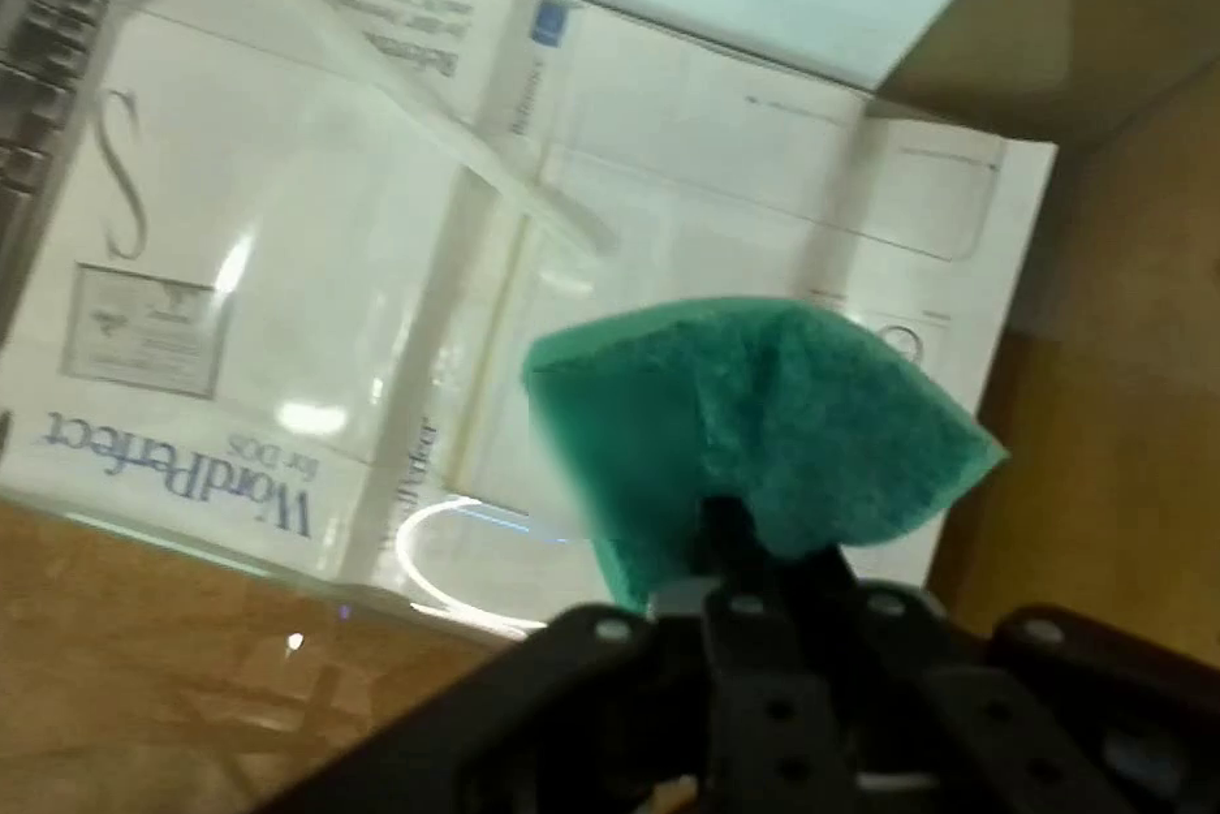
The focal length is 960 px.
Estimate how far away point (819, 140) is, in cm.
36.5
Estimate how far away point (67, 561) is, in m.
0.364
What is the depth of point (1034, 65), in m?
0.346
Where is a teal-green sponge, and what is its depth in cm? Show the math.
Location: (734, 395)
Edges: (571, 478), (928, 379)
Apparent span = √((928 − 571)² + (478 − 379)²) = 370 px
Real span ≈ 5.9 cm
Depth = focal length × real span ÷ apparent span = 960 × 5.9 ÷ 370 = 15.3 cm
